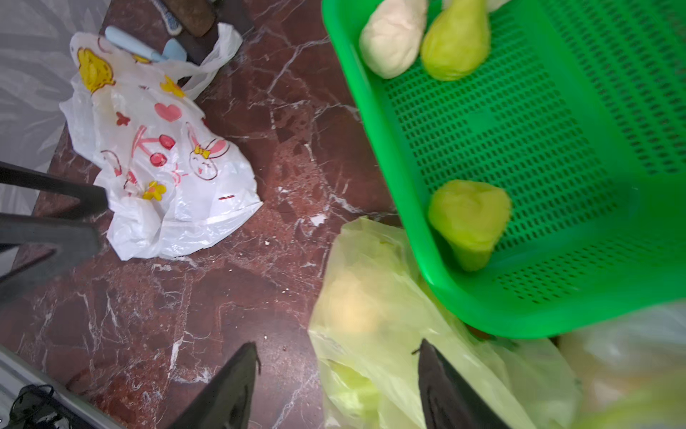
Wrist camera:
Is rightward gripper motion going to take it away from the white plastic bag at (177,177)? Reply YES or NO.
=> YES
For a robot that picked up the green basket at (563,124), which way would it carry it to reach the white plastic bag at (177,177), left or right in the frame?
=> left
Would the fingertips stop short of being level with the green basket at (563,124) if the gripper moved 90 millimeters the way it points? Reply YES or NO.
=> YES
